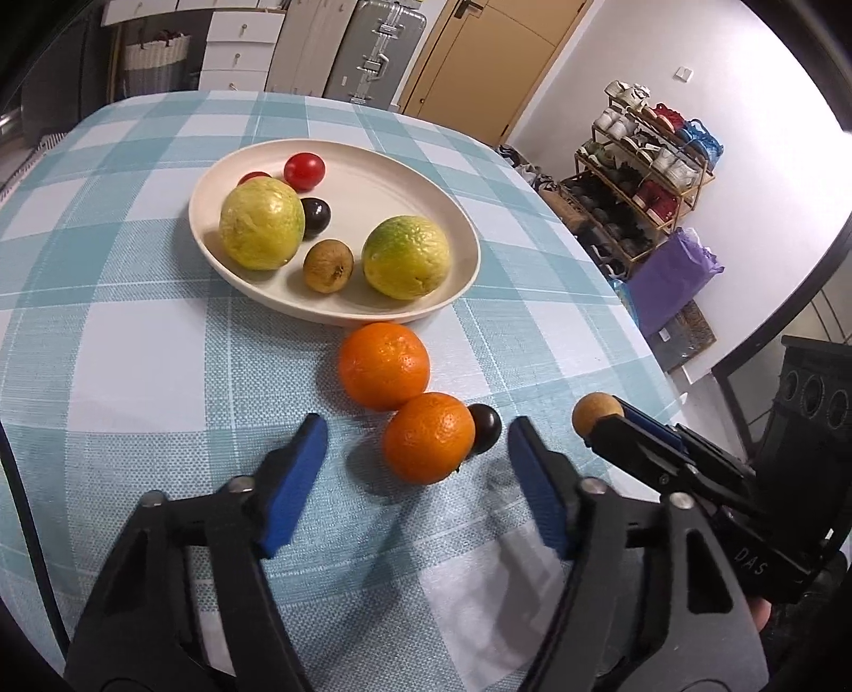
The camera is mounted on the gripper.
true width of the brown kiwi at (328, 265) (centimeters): 3
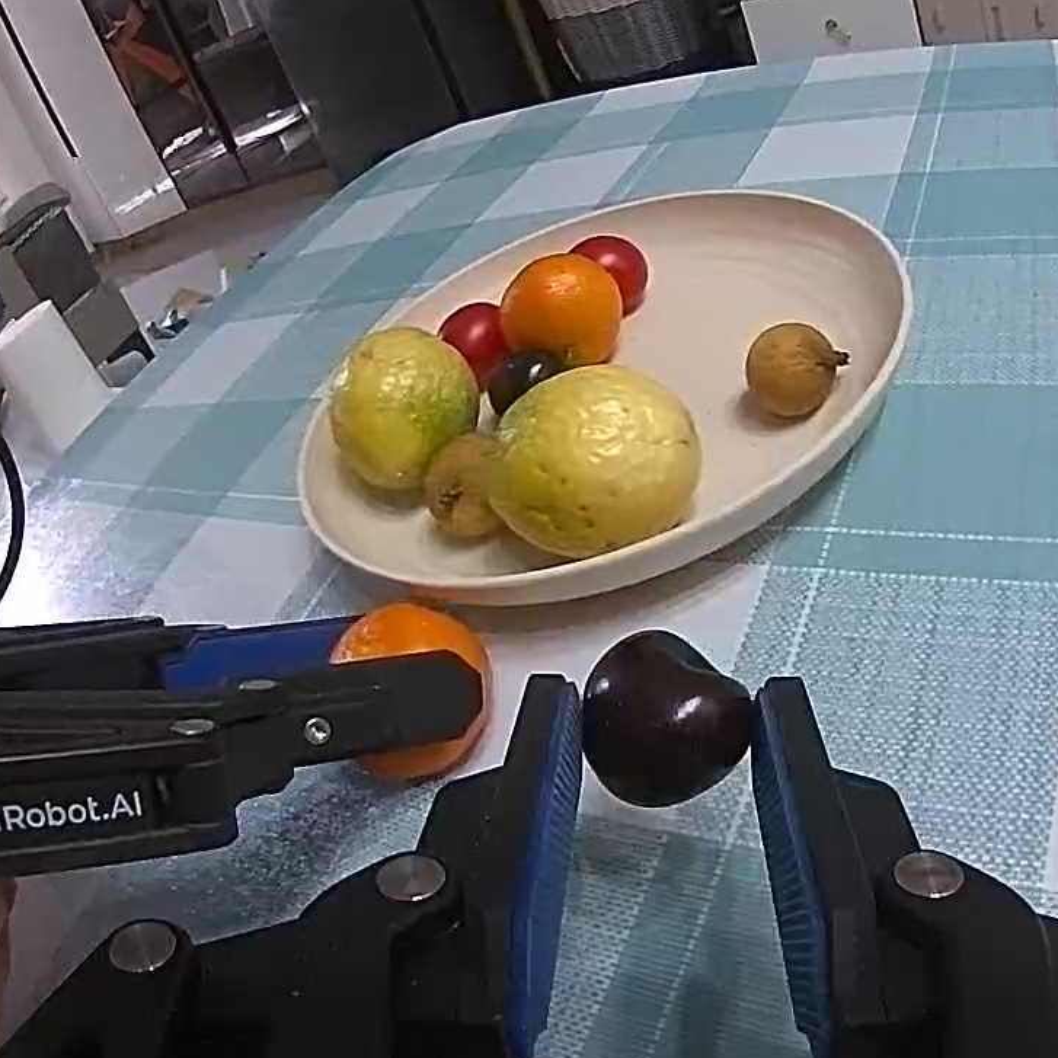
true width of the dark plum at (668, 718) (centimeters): 3
